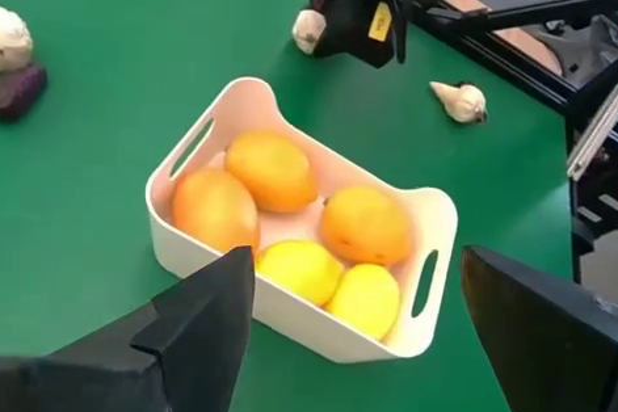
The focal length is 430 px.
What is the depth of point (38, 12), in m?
0.361
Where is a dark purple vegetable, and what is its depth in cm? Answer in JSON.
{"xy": [8, 95], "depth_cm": 29.6}
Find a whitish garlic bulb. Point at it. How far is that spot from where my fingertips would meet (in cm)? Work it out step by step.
Where the fingertips would meet: pixel (356, 271), depth ≈ 11.0 cm
Whitish garlic bulb: pixel (309, 28), depth ≈ 44.2 cm
Forward = object depth - fingertip depth = 44.2 - 11.0 = 33.2 cm
Right of the fingertips ≈ -1.9 cm
Down from the fingertips ≈ -19.5 cm
Straight-line distance = √(forward² + right² + down²) = √(33.2² + (-1.9)² + (-19.5)²) = 38.5 cm
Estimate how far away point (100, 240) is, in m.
0.293
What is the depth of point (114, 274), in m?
0.286
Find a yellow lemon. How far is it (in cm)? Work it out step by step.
Location: (294, 263)
Opposite edges: (266, 248), (336, 284)
Span in the image = √((336 - 266)² + (284 - 248)²) = 79 px
Physical span ≈ 5.5 cm
Depth = focal length × physical span / span in the image = 430 × 5.5 / 79 = 29.9 cm
